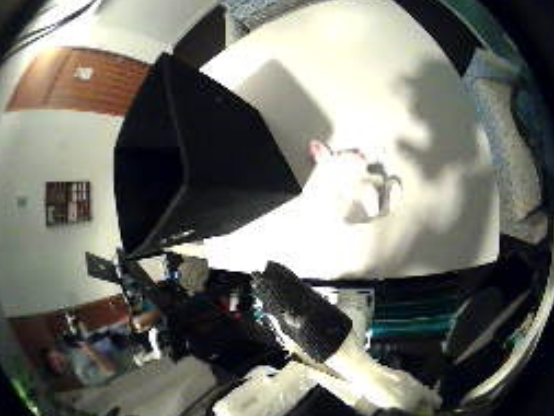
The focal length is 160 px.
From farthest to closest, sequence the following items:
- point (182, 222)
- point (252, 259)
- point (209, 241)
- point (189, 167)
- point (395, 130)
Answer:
point (209, 241), point (252, 259), point (395, 130), point (182, 222), point (189, 167)

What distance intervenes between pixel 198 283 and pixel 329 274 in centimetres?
125.2

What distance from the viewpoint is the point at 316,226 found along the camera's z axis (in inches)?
13.98

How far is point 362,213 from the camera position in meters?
0.22

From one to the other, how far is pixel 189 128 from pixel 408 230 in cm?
38.2

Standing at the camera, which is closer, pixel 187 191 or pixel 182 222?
pixel 187 191

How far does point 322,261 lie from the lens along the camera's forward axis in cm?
35.0

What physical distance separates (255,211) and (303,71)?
37.4cm

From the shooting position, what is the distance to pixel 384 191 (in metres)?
0.26

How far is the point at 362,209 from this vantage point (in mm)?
220

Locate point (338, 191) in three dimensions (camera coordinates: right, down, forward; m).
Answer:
(0.106, -0.029, 0.280)

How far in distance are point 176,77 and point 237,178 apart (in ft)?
0.54

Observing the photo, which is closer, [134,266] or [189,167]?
[189,167]

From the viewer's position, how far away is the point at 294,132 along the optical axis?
36.9 centimetres

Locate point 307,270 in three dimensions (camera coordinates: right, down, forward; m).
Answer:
(0.072, 0.144, 0.367)

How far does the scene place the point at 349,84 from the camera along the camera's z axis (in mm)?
302

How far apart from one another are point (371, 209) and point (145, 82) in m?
0.44

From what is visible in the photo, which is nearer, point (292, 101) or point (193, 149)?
point (193, 149)

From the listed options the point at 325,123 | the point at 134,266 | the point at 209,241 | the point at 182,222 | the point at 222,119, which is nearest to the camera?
the point at 182,222

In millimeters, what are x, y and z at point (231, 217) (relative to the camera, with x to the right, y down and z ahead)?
(-81, 17, 285)

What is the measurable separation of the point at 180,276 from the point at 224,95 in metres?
1.62

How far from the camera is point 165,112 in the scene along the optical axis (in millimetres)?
286

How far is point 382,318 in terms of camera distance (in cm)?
31.7
